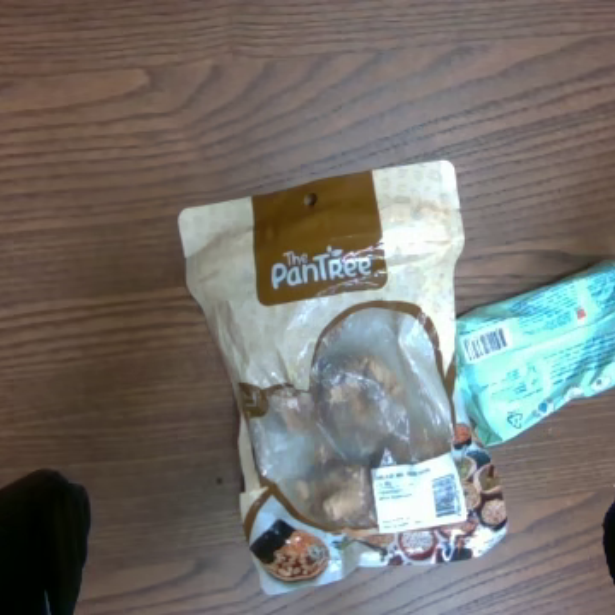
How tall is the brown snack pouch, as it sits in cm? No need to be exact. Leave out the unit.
4
